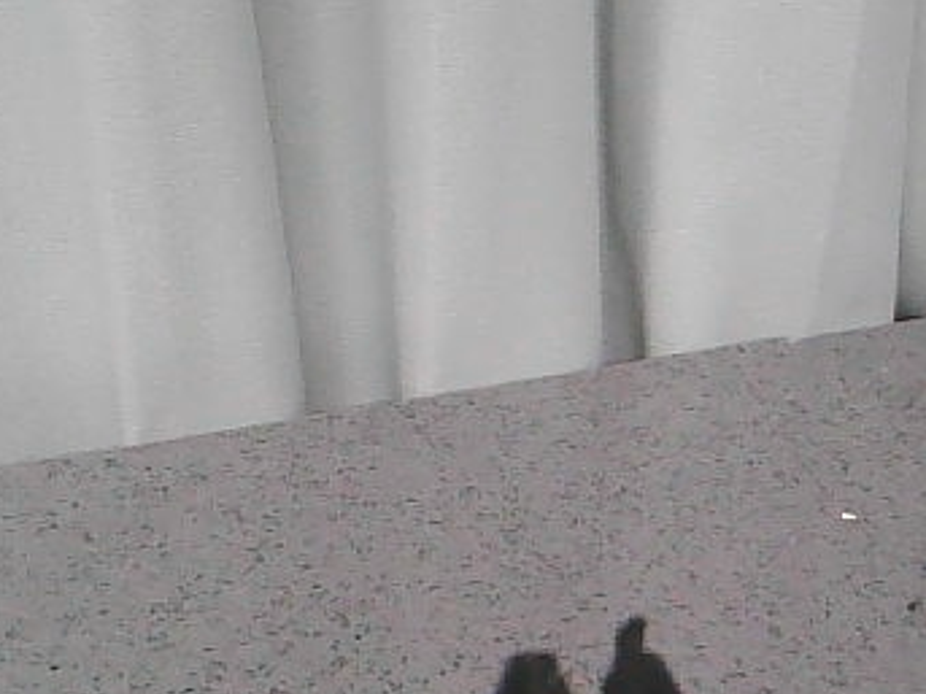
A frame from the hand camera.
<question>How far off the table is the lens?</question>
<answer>The camera is at 311 millimetres.</answer>
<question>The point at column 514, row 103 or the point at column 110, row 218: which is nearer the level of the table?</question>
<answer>It's the point at column 110, row 218.</answer>
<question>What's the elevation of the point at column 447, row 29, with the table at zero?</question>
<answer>Its height is 157 millimetres.</answer>
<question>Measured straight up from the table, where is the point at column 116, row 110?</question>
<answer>Its height is 141 millimetres.</answer>
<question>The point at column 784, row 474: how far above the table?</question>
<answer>It's 0 millimetres up.</answer>
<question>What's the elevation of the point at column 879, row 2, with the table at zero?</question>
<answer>Its height is 158 millimetres.</answer>
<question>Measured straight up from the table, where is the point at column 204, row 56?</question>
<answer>Its height is 155 millimetres.</answer>
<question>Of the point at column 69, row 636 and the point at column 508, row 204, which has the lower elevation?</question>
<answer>It's the point at column 69, row 636.</answer>
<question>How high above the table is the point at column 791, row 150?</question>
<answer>It's 96 millimetres up.</answer>
